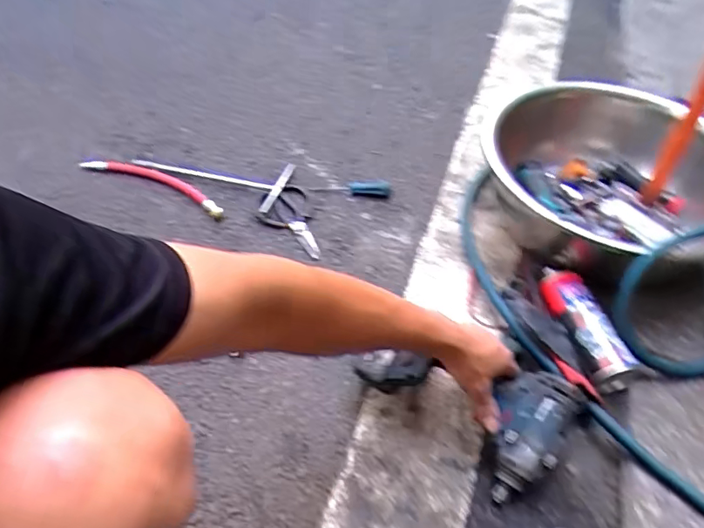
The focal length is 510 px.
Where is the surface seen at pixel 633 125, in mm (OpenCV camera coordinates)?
(508, -249, 927)

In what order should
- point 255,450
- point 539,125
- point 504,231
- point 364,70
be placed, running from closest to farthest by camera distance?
1. point 255,450
2. point 504,231
3. point 539,125
4. point 364,70

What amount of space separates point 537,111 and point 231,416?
702mm

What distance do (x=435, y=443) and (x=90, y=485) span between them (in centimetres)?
49.6

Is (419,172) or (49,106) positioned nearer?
(419,172)

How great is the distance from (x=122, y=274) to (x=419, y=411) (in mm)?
483

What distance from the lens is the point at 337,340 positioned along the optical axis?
441 millimetres

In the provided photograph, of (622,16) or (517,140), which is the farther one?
(622,16)

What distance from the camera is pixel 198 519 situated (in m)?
0.577

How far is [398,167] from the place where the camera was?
3.154ft

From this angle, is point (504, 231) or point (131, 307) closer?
point (131, 307)

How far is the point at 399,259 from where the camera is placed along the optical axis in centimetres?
82.7

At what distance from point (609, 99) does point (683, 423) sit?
1.782ft

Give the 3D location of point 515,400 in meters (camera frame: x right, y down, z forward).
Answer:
(0.190, 0.158, 0.598)

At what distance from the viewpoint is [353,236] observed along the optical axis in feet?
2.806

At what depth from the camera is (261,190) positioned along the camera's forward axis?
91.2 cm

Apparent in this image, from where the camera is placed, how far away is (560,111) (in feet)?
2.942

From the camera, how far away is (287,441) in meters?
0.637

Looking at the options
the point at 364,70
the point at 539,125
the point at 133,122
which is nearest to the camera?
the point at 539,125

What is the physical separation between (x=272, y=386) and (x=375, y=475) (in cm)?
17.7

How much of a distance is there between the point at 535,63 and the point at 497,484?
1.009 meters

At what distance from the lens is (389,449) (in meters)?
0.626

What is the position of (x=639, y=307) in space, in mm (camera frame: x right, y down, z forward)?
(418, 63, 750)
